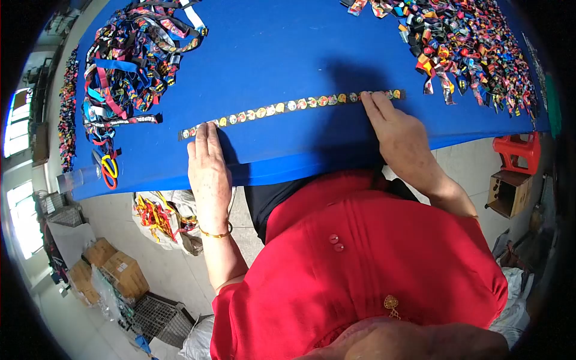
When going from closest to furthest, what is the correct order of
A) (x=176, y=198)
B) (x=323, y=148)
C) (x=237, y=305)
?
(x=237, y=305), (x=323, y=148), (x=176, y=198)

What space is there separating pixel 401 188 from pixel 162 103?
1.957ft

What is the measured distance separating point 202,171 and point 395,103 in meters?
0.357

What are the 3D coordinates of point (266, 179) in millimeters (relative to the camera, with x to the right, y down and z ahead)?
(-43, 9, 414)

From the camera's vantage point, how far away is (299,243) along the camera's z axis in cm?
22.5

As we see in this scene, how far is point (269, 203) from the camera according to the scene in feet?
1.404

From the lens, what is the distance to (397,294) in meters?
0.137

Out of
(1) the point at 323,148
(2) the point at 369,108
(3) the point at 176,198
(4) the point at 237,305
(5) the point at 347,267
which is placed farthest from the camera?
(3) the point at 176,198

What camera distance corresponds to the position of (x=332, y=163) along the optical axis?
387 mm

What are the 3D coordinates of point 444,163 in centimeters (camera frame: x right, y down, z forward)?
(116.1, -8.6, 97.8)

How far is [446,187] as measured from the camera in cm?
21.5

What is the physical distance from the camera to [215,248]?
314 millimetres

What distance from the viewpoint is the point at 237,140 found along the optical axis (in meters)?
0.322

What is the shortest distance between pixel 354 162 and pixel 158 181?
45.9 cm

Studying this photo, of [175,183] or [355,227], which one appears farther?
[175,183]

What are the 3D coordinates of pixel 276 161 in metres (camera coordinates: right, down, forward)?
(-0.020, -0.030, 0.379)

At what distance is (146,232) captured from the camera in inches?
43.14

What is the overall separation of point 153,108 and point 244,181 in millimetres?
286

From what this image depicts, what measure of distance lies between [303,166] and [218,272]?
29.1 cm

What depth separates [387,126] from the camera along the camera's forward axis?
0.229 meters

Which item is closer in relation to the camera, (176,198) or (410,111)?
(410,111)

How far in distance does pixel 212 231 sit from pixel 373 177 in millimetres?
336
